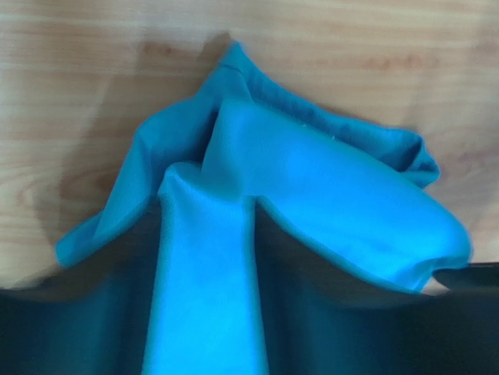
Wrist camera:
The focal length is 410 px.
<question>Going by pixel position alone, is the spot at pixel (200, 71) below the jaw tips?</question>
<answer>no</answer>
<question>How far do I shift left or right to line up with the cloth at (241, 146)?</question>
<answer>1.6 cm right</answer>
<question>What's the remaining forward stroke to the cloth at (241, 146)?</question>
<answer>4.5 cm</answer>
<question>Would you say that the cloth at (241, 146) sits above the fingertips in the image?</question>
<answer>yes</answer>
